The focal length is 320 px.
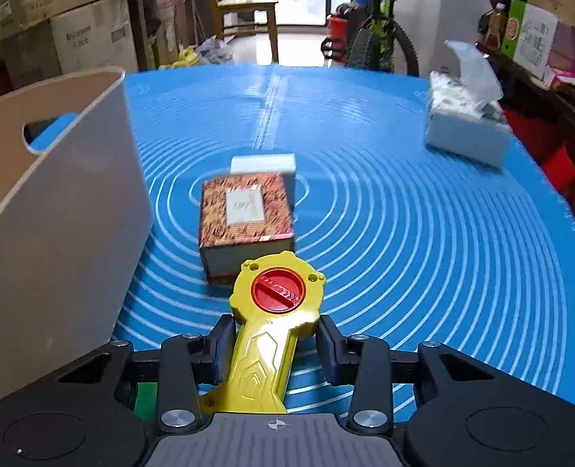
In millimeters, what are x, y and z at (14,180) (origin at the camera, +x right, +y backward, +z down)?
(-244, -214, -52)

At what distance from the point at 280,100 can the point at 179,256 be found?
26.1 cm

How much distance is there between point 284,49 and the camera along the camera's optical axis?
2.155 m

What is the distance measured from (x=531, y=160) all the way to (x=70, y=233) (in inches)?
18.37

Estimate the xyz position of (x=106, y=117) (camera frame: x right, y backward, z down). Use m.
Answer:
(-0.087, -0.134, -0.058)

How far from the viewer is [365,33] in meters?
0.588

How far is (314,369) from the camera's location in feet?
0.526

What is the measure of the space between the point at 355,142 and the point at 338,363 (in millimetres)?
266

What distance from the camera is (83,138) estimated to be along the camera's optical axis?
0.117 meters

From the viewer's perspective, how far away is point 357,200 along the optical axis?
0.254 m

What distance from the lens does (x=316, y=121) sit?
349 mm

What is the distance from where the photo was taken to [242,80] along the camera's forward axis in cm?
44.0

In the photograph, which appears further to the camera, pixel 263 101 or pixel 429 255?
pixel 263 101

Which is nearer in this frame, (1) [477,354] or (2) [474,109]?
(1) [477,354]

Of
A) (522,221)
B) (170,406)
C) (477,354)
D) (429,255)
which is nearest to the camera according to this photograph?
(170,406)

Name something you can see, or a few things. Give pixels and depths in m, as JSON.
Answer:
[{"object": "bin", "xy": [38, 226], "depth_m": 0.094}, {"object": "tissue box", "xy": [466, 126], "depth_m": 0.285}, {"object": "white block", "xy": [262, 163], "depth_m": 0.230}, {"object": "blue mat", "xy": [409, 226], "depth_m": 0.235}, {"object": "red dial", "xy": [278, 290], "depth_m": 0.136}, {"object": "patterned box", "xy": [245, 214], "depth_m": 0.189}]

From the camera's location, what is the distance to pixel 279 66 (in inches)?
19.01
